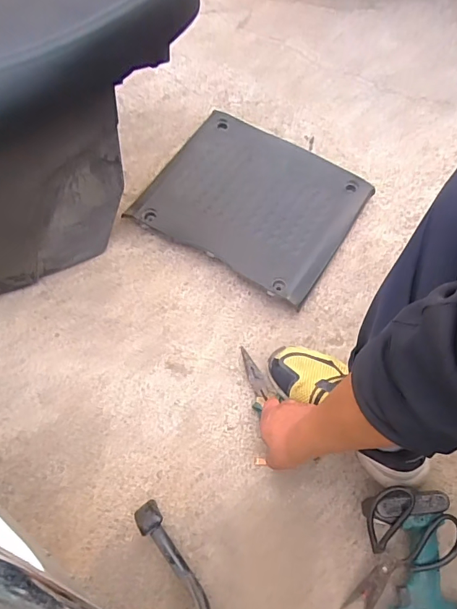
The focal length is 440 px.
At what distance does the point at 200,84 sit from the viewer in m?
1.06

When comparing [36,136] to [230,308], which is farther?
[230,308]

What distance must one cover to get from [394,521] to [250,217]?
54.1cm

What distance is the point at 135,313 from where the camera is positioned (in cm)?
76.2

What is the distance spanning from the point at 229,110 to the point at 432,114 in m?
0.42

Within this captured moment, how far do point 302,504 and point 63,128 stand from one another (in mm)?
588

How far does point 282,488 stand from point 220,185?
52.9 cm

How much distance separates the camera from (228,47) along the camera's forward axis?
1.13 metres

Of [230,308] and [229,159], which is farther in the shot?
[229,159]

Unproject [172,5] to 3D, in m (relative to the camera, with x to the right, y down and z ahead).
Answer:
(-0.065, -0.361, 0.624)

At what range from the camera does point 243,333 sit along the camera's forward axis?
73.0cm

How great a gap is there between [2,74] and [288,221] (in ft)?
1.45

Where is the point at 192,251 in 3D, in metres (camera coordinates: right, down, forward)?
(-0.062, -0.088, 0.816)

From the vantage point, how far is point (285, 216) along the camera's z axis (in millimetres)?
805

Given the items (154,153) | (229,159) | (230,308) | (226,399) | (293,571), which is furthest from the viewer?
(154,153)

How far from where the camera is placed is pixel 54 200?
697 mm

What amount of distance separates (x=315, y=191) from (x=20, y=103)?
1.573ft

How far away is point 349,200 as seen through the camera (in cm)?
83.8

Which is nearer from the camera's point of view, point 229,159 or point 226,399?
point 226,399

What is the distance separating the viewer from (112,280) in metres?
0.80

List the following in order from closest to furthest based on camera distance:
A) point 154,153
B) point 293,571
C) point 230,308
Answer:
point 293,571, point 230,308, point 154,153

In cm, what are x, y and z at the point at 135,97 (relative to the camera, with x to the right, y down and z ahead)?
(-19.7, -43.9, 107.3)

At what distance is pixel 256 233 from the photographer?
0.79 m
